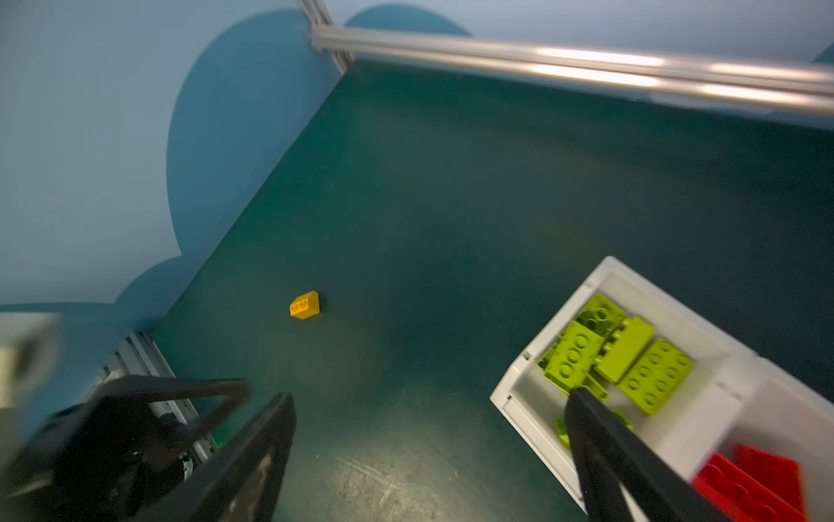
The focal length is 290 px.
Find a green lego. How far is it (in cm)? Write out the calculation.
Pixel: (654, 374)
Opposite edges: (633, 402), (678, 349)
Span in pixels = √((678 - 633)² + (402 - 349)²) = 70 px
Physical span ≈ 6.6 cm
Depth = focal length · physical span / span in pixels = 290 · 6.6 / 70 = 27.3 cm
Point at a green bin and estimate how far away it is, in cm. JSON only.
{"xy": [526, 427], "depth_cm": 29.1}
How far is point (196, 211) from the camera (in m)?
0.589
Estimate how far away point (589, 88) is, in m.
0.460
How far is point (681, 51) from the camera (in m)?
0.361
